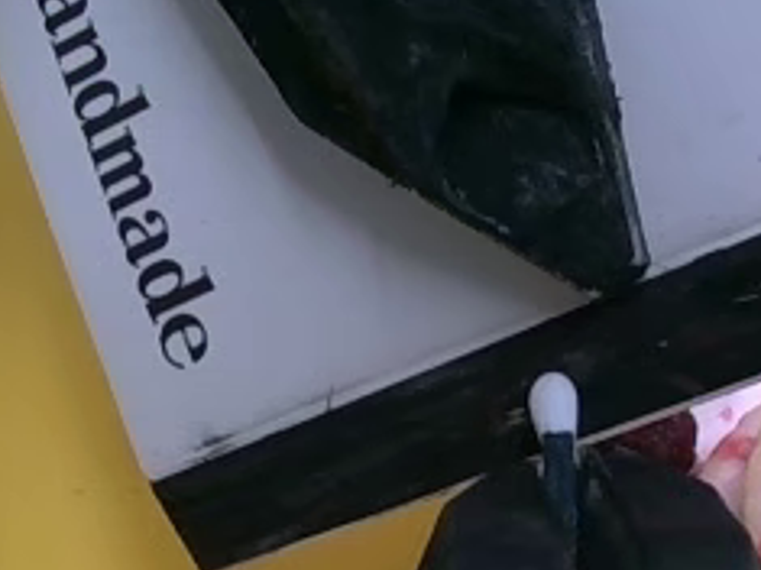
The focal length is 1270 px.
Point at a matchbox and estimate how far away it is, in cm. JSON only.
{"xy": [234, 257], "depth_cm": 12.2}
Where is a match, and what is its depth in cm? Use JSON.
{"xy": [555, 406], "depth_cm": 11.2}
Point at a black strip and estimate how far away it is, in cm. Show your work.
Position in the image: (655, 351)
Edges: (574, 311), (617, 423)
Size in the image = sqrt((617 - 574)^2 + (423 - 311)^2) = 120 px
Real size ≈ 1.1 cm
Distance from the camera = focal length * real size / size in the image = 1270 * 1.1 / 120 = 11.6 cm
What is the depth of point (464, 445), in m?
0.12
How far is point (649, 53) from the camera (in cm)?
11.1
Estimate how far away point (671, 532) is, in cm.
8.0
